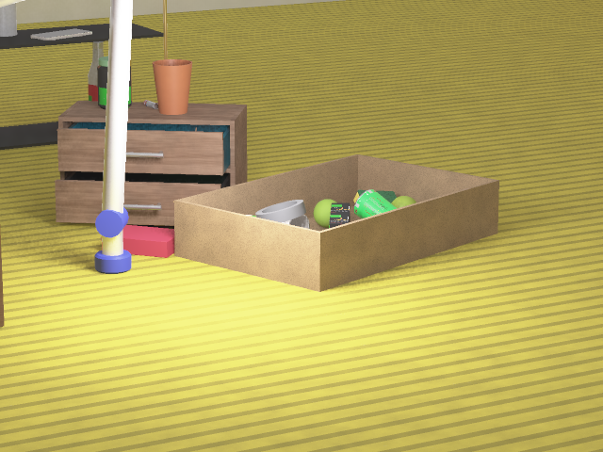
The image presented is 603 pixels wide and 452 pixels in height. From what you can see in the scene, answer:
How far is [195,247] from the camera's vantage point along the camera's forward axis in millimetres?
3849

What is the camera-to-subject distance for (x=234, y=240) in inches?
148.45

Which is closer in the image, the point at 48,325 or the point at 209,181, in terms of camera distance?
the point at 48,325

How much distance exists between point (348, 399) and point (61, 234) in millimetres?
1210

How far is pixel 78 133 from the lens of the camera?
13.457 ft

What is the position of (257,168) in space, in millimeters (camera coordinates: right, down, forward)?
(-111, -147, 4702)

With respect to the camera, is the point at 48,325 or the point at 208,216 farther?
the point at 208,216

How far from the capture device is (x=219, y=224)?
3.791 metres

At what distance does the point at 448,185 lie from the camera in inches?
162.73

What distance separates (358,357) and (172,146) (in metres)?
1.000

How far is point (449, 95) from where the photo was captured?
5.673 m

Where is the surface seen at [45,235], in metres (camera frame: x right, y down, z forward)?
(-0.558, 0.022, 4.053)

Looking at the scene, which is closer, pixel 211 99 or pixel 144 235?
pixel 144 235

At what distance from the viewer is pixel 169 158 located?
161.13 inches

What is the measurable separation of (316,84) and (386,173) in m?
1.654

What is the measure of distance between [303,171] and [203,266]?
0.446 m

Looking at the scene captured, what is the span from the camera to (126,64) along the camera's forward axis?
12.046 ft
